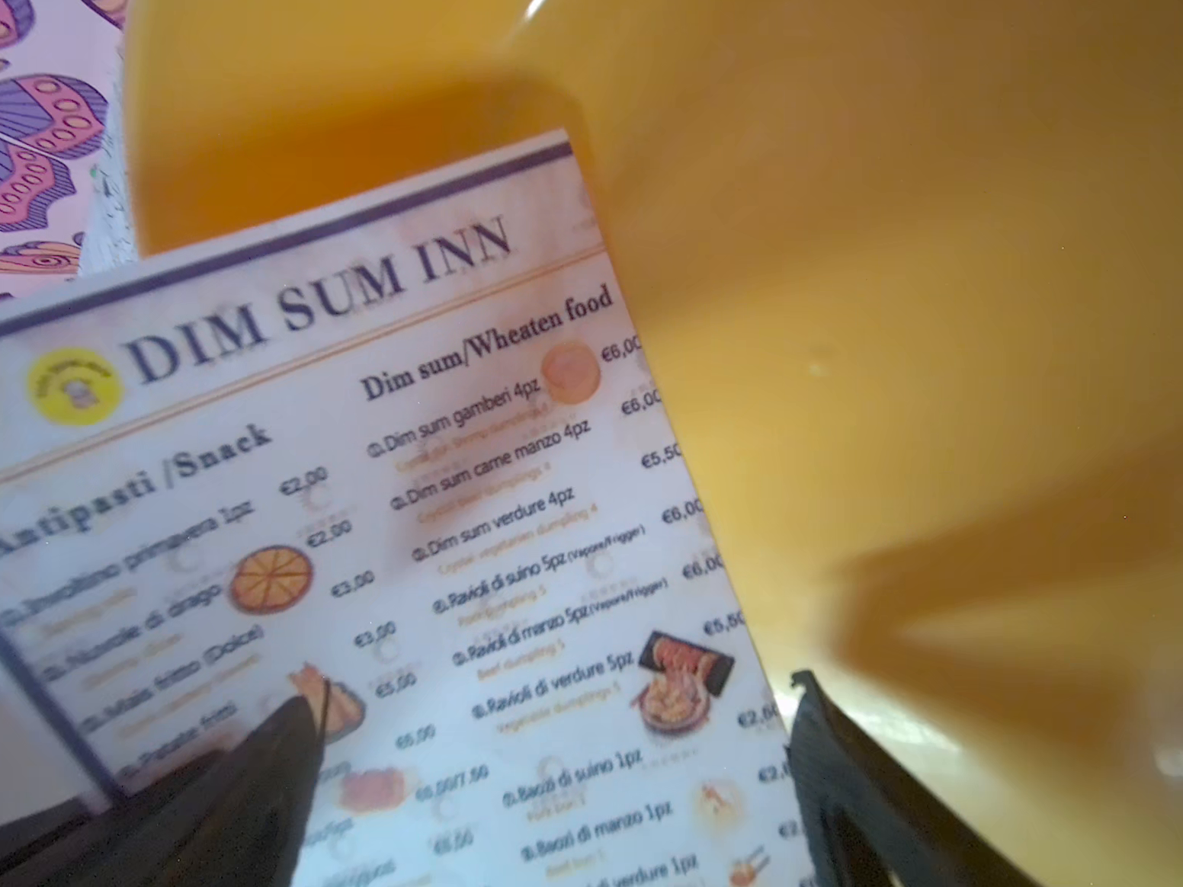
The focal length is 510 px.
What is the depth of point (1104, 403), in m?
0.07
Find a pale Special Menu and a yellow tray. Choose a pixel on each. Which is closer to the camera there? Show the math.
Pale Special Menu: pixel (307, 454), depth ≈ 10.5 cm
Yellow tray: pixel (947, 206), depth ≈ 7.3 cm
Comparison: 7.3 < 10.5
Answer: yellow tray
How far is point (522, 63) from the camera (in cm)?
11.1
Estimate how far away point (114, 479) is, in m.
0.10
